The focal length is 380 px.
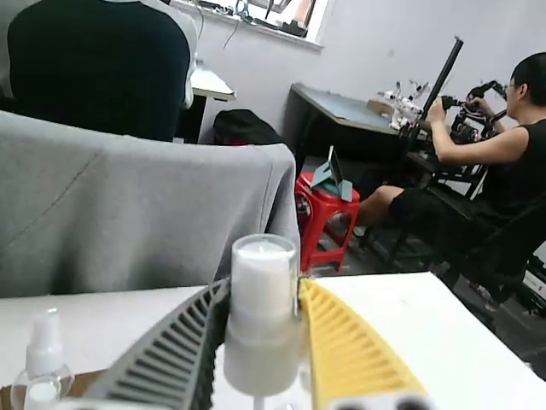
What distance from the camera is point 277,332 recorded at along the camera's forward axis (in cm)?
11.9

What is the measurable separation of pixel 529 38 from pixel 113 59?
3.400m

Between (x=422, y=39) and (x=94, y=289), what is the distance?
2.896 m

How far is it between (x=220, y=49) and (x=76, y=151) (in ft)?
6.881

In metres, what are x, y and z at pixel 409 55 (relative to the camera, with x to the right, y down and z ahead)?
(0.970, -1.089, 2.789)

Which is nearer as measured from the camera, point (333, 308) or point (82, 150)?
point (333, 308)

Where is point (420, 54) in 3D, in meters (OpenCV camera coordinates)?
(1.059, -1.104, 2.813)

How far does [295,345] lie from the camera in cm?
12.5

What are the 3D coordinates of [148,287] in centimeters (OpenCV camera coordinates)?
(-18.5, 11.9, 56.6)

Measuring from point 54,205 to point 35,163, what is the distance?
0.054m

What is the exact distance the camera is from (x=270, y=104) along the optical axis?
2640mm

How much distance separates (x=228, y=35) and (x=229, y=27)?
1.69 inches

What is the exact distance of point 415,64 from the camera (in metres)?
2.842

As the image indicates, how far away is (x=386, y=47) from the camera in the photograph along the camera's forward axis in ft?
8.881

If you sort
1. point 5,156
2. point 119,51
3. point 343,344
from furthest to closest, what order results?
point 119,51
point 5,156
point 343,344

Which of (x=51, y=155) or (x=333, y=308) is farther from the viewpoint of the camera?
(x=51, y=155)

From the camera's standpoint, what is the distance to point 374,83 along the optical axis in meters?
2.822

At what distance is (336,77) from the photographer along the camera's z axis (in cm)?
270.2

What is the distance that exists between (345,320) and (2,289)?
528mm

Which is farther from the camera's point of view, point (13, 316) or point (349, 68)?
point (349, 68)

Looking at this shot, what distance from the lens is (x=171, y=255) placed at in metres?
0.573

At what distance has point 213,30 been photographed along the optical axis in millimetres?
2268

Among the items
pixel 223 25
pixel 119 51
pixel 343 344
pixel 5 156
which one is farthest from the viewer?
pixel 223 25
